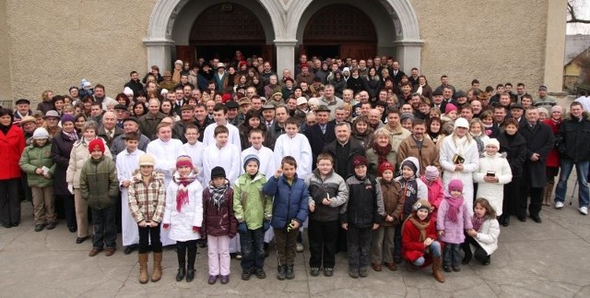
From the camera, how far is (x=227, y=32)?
1271cm

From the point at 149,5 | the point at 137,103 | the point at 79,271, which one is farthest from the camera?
the point at 149,5

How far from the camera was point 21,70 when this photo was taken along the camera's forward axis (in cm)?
1106

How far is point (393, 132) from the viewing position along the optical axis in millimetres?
6352

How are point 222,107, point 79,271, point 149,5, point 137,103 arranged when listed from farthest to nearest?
point 149,5 → point 137,103 → point 222,107 → point 79,271

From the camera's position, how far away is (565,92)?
39.5ft

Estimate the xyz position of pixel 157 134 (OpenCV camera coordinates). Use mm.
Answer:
(-1963, -210, 6504)

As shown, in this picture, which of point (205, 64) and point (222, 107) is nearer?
point (222, 107)

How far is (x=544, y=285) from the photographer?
5.16 meters

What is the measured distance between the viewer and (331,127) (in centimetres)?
664

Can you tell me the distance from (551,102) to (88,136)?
31.1ft

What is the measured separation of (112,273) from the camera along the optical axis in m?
5.44

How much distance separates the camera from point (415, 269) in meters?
5.45

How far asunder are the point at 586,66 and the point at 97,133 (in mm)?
51555

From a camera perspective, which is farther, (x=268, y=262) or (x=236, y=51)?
(x=236, y=51)

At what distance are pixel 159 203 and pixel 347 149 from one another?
240 centimetres

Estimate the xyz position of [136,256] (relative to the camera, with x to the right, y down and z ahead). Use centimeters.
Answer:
(-206, 139, 594)

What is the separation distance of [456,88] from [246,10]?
5.99 meters

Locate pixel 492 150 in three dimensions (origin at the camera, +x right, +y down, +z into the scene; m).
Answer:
(2.70, 0.03, 6.25)

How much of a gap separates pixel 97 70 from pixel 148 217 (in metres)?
7.30

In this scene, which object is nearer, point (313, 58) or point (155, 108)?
point (155, 108)

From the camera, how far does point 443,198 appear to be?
544 centimetres

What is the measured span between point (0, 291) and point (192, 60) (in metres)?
8.63
